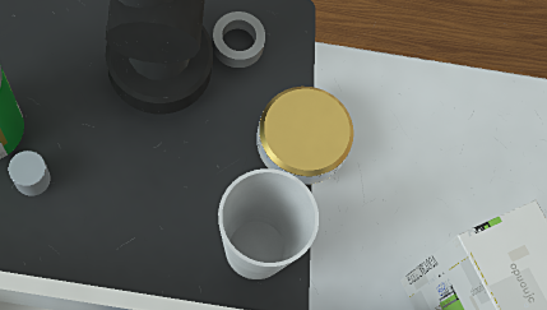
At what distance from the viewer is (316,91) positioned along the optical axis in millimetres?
838

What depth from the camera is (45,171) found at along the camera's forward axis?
793mm

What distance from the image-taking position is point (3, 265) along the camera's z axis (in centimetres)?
79.5

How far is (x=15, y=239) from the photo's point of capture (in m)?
0.80

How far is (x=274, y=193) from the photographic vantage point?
76.3cm

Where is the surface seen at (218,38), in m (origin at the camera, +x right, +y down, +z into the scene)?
(-0.051, -0.107, 0.862)

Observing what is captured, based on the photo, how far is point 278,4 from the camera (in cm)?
90.1

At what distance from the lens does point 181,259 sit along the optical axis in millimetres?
813

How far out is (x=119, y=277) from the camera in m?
0.80

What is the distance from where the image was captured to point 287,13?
0.90m
